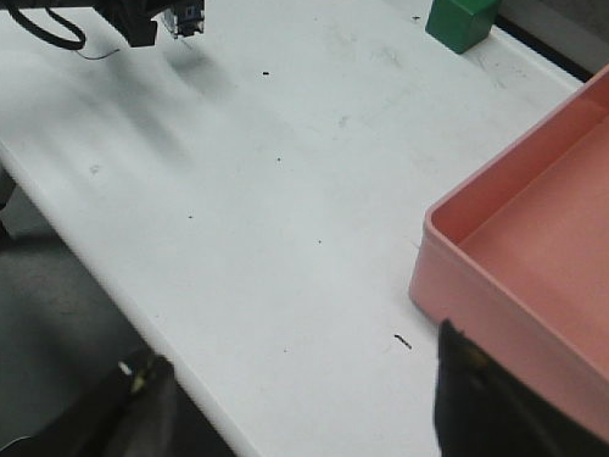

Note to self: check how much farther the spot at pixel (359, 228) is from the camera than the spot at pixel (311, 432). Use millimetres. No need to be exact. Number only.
92

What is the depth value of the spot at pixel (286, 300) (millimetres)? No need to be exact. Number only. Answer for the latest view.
453

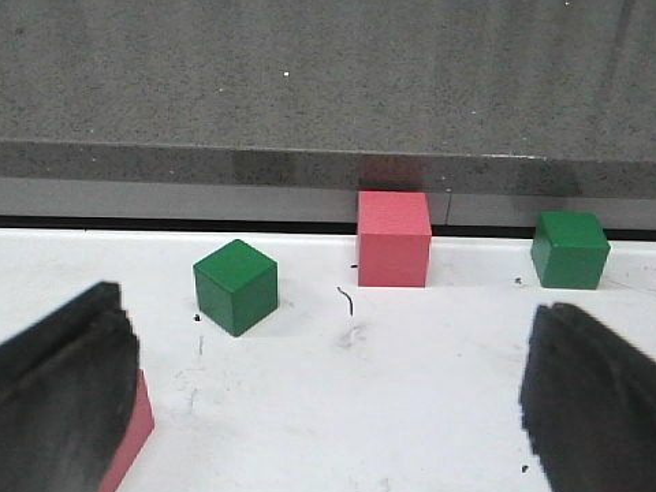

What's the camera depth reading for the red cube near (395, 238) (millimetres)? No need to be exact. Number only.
549

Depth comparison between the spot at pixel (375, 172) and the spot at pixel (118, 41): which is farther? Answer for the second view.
spot at pixel (118, 41)

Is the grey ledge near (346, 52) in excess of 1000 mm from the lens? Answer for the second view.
no

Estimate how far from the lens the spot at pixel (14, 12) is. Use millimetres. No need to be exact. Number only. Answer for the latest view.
807

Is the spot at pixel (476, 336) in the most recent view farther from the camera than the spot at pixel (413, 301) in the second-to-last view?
yes

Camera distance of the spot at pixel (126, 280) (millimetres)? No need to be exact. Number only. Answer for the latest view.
588

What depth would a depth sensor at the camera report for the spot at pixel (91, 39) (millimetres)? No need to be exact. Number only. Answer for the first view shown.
584

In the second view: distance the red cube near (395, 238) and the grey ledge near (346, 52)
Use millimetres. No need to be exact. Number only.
287

